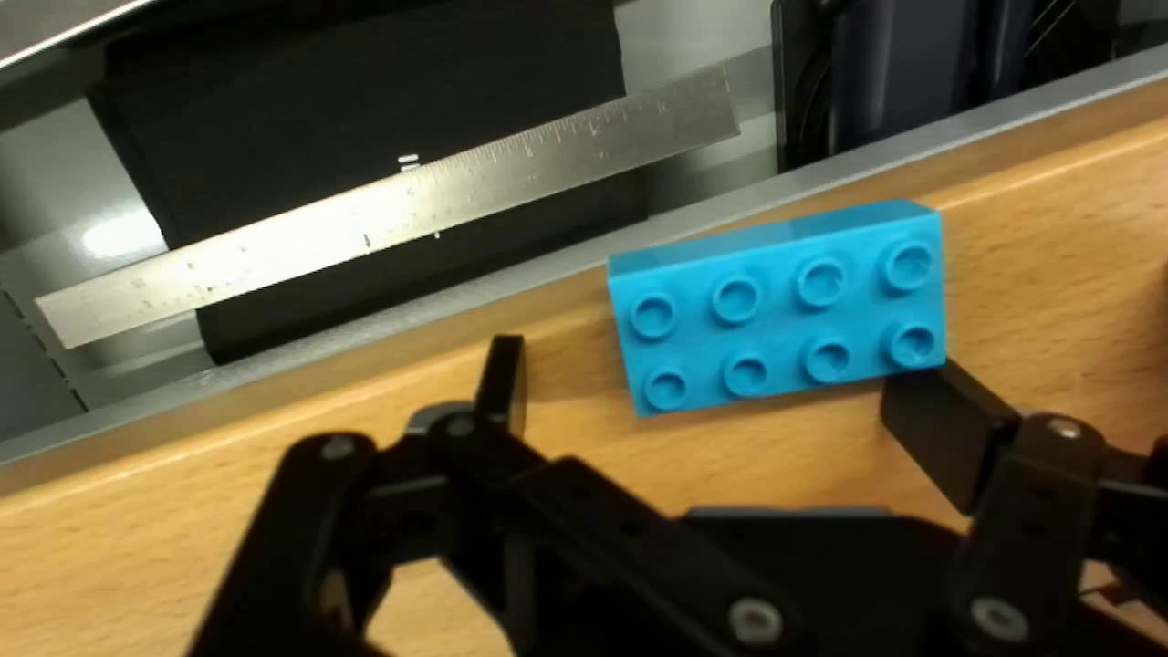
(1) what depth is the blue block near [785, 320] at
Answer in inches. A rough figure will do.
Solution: It's roughly 5 in from the lens.
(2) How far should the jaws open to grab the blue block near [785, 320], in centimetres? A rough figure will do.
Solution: Roughly 4 cm.
